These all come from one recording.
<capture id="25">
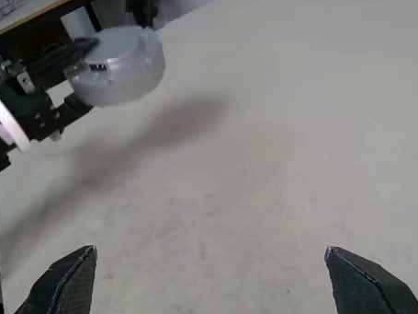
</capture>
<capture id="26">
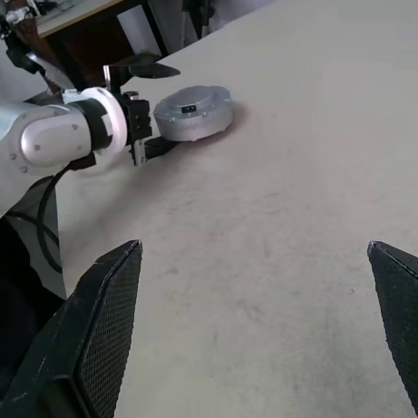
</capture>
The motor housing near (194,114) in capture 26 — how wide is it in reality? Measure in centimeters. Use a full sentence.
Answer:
The motor housing near (194,114) in capture 26 measures 8.4cm across.
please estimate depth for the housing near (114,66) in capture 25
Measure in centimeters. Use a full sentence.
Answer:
The z-distance from the camera to the housing near (114,66) in capture 25 is 27.1cm.
